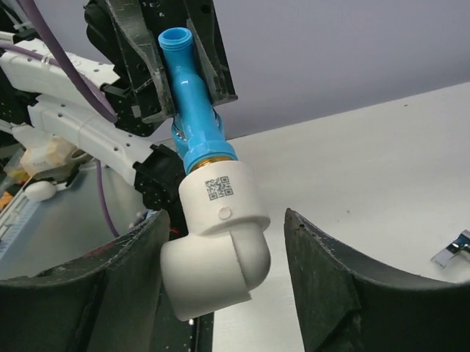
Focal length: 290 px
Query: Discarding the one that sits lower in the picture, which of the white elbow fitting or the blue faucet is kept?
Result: The blue faucet.
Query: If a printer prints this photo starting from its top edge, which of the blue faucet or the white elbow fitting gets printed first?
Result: The blue faucet.
